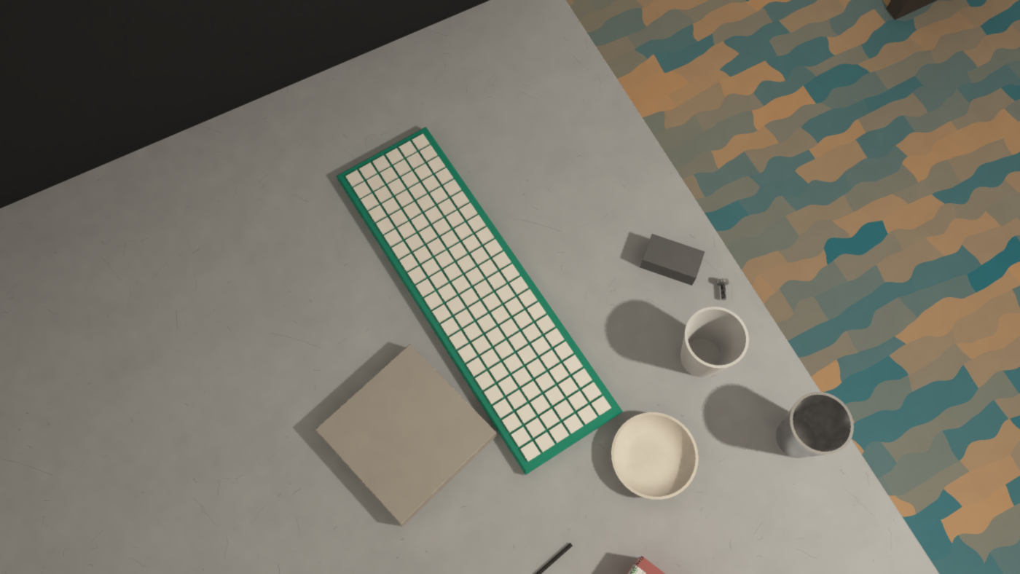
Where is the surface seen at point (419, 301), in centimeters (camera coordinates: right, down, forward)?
(-10.7, 1.8, 102.5)

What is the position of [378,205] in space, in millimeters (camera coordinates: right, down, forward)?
(-160, -99, 1064)

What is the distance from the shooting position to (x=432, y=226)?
41.65 inches

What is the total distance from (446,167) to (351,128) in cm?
14.2

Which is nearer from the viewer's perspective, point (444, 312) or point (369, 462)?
point (369, 462)

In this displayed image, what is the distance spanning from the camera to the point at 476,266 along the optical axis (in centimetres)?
104.0

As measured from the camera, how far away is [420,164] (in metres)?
1.09

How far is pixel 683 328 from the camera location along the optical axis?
3.373ft

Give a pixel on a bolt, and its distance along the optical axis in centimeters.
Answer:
[723,287], 103.6 centimeters

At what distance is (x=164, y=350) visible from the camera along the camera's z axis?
1.02 metres

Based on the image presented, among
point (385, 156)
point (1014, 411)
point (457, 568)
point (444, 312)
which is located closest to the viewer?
point (457, 568)

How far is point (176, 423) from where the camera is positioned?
0.99 metres

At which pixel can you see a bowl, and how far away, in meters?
[654, 455], 0.973 meters

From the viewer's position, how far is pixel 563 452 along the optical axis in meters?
0.98

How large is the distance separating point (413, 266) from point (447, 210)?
83 millimetres

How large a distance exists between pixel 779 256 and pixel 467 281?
992mm

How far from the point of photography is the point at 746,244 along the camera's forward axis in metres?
1.82

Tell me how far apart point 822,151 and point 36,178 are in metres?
1.52

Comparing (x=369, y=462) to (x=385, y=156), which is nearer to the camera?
(x=369, y=462)
